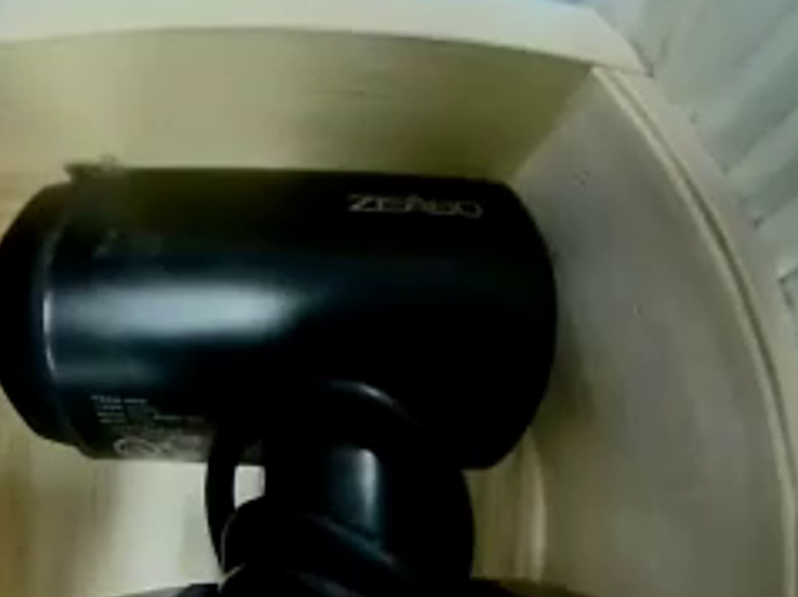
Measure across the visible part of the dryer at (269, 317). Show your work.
True size ~ 6.0 cm
Endpoints: (267, 429), (273, 171)
Apparent size = sqrt((273 - 267)**2 + (429 - 171)**2) = 258 px
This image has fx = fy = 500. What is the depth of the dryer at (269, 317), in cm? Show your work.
Depth = focal length * true size / apparent size = 500 * 6.0 / 258 = 11.6 cm
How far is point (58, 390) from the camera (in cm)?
11.2
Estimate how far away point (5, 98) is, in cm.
9.4
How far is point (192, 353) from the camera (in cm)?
11.0
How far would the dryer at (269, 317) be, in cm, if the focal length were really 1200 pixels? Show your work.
Depth = focal length * true size / apparent size = 1200 * 6.0 / 258 = 27.9 cm
